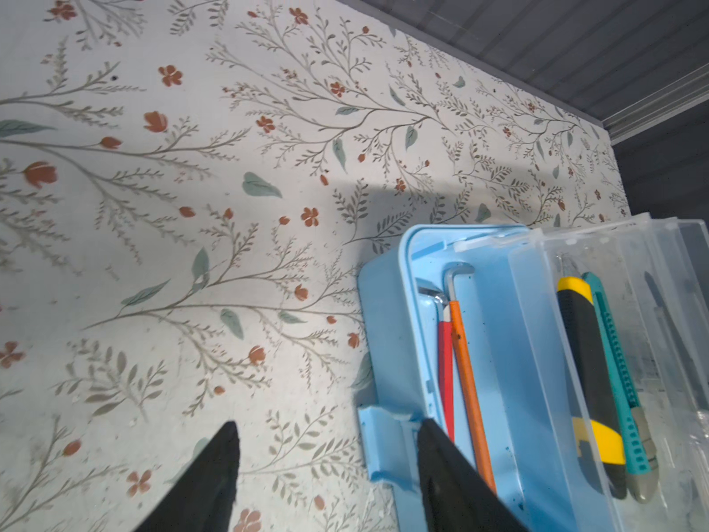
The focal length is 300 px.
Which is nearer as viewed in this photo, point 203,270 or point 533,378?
point 203,270

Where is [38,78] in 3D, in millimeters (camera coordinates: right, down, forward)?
(-199, -110, 170)

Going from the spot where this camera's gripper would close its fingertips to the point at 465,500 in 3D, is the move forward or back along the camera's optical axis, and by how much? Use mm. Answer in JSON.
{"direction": "back", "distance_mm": 27}

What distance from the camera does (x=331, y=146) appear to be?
27.3 centimetres

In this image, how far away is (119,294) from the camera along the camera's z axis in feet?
0.553

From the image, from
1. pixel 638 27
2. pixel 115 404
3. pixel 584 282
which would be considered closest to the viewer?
pixel 115 404

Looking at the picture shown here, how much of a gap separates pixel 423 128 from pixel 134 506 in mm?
382

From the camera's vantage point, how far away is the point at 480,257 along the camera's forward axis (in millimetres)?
304

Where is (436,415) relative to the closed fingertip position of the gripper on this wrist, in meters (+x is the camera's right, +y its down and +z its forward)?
(0.056, 0.030, 0.085)

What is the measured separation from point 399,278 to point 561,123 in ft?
1.613

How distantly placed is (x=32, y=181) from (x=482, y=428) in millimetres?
369

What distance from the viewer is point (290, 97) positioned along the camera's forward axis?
262 millimetres

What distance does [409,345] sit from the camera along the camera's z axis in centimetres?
19.4

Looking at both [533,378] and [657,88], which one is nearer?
[533,378]

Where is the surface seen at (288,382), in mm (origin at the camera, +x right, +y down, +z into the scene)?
(-48, 77, 208)

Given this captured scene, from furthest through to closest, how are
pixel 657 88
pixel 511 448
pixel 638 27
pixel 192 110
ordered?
pixel 657 88, pixel 638 27, pixel 511 448, pixel 192 110

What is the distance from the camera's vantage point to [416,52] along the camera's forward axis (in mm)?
367

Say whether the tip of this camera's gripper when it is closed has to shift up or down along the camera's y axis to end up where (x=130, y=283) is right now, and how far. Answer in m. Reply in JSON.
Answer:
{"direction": "up", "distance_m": 0.041}

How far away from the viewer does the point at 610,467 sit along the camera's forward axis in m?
0.212

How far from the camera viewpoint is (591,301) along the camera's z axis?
10.19 inches

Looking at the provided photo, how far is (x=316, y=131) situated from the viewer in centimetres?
26.8

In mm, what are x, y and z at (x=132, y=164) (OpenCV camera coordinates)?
(-149, -64, 187)

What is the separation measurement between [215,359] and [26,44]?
221mm

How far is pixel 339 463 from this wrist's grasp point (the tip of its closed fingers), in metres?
0.145

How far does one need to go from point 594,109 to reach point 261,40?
0.648 metres

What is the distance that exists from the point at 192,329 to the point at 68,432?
0.247ft

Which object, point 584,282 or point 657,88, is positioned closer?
point 584,282
